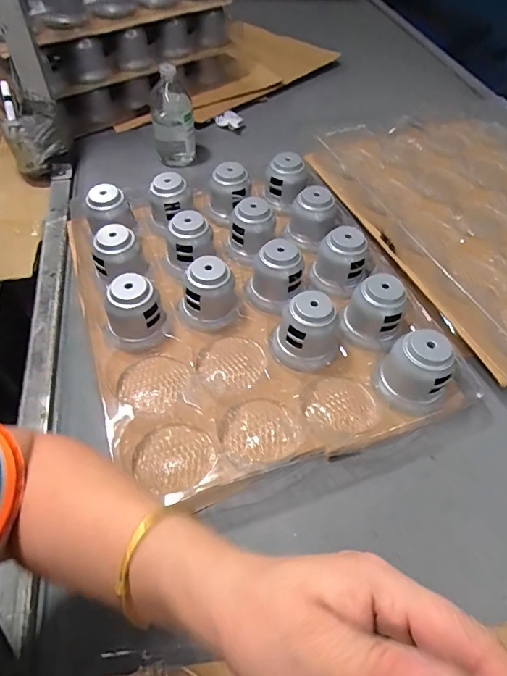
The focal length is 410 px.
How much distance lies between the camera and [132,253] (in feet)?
1.94

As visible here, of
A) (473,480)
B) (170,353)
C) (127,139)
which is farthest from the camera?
(127,139)

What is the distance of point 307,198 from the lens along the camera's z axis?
667mm

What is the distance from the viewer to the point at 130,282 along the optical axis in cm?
53.0

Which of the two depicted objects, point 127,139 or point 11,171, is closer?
point 11,171

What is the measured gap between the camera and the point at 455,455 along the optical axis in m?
0.51

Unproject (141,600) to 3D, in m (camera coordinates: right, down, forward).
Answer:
(-0.058, 0.135, 0.211)

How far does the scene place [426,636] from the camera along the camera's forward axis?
0.15 meters

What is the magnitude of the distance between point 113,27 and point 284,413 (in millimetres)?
863

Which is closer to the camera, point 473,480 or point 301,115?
point 473,480

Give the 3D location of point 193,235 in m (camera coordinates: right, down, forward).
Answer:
(-0.090, -0.153, 0.608)

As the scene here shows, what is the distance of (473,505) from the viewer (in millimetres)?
471

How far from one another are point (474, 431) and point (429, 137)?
1.996 ft

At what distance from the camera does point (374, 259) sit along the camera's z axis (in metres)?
0.65

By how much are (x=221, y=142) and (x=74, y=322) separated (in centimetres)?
62.8

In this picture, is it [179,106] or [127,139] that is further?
[127,139]

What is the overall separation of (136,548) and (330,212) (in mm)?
584

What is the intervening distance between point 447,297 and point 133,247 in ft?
1.51

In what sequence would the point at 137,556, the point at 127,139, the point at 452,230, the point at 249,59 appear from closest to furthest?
the point at 137,556, the point at 452,230, the point at 127,139, the point at 249,59

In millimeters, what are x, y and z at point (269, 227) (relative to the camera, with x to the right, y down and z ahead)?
(25, -172, 642)

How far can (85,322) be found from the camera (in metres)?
0.59

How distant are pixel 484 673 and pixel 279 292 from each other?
50.0 centimetres

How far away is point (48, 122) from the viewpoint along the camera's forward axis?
0.73 meters
